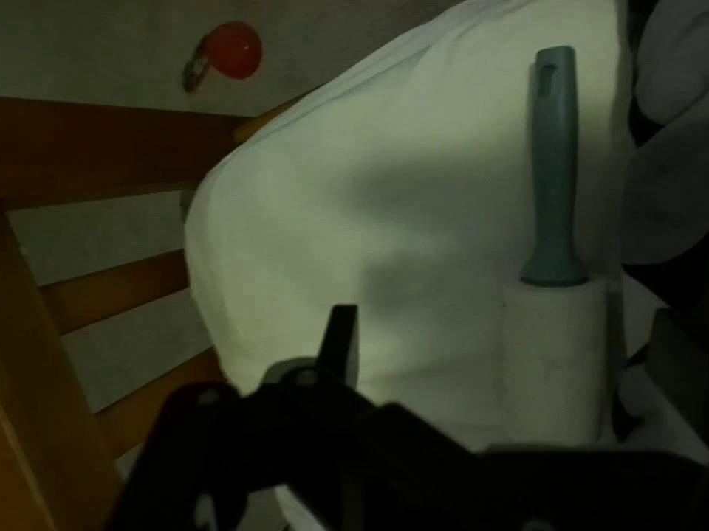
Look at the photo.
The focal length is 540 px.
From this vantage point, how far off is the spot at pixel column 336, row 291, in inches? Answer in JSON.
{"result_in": 16.0}
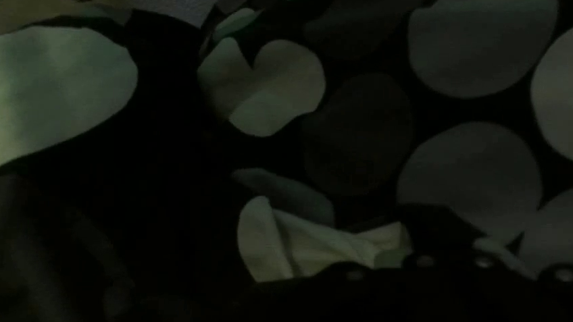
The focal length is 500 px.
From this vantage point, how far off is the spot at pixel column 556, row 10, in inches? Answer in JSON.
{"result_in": 7.4}
